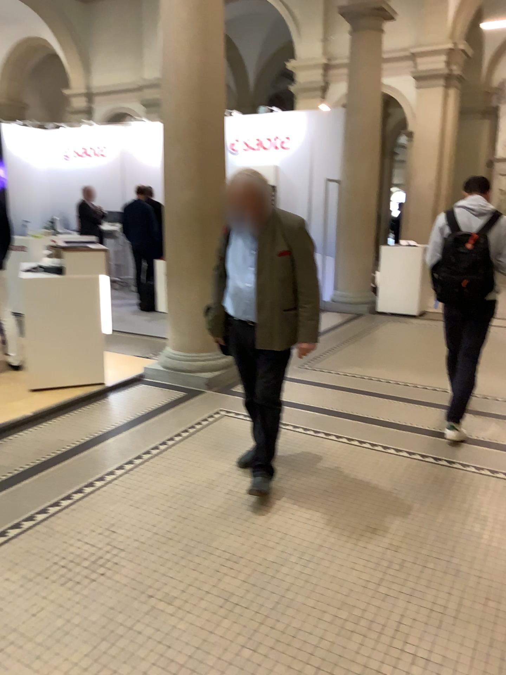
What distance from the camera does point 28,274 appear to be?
171 inches

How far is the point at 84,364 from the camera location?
15.3ft

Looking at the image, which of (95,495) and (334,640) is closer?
(334,640)

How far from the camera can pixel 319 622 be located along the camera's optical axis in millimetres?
2084

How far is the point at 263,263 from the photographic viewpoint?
2.85m

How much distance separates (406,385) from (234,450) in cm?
192

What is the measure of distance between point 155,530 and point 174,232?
8.93 ft

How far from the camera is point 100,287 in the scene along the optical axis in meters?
4.58

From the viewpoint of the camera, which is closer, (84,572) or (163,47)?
(84,572)

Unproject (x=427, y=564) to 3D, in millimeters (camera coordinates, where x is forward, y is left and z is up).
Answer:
(2436, -751, -994)

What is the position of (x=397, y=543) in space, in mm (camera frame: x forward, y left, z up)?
(2582, -663, -956)

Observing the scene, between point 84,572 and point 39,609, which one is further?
point 84,572

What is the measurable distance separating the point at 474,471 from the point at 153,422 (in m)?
2.15

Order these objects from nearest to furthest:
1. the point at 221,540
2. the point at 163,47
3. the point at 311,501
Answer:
1. the point at 221,540
2. the point at 311,501
3. the point at 163,47

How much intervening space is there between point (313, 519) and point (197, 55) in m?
3.58

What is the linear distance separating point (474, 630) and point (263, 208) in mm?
2037

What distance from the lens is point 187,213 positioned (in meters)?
4.62

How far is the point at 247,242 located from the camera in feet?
9.51

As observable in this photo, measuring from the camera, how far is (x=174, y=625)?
2.06 metres

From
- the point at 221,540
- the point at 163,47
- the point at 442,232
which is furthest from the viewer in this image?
the point at 163,47

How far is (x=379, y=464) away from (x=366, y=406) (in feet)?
3.30

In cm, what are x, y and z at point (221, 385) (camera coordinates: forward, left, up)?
(475, 28, -42)

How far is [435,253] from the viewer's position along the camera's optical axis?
12.5 ft
